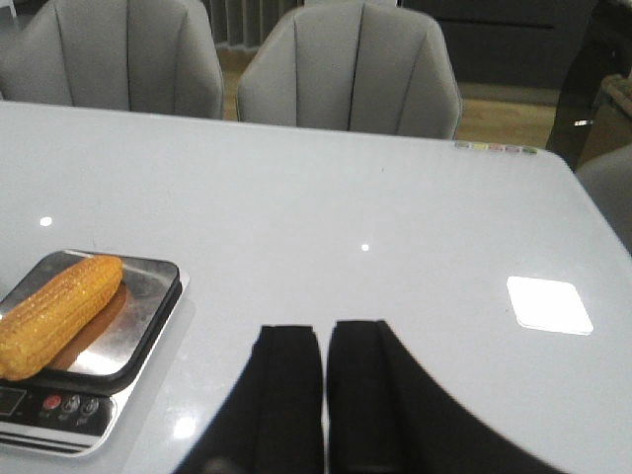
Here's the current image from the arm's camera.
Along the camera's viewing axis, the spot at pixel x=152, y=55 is 113.0cm out.
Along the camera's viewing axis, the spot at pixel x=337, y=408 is 8.6cm out.
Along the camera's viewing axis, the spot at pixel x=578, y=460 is 37.2cm out.
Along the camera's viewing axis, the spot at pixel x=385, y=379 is 9.2cm out.
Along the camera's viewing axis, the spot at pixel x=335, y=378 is 9.4cm out.
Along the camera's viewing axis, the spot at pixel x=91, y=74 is 114.9cm out.
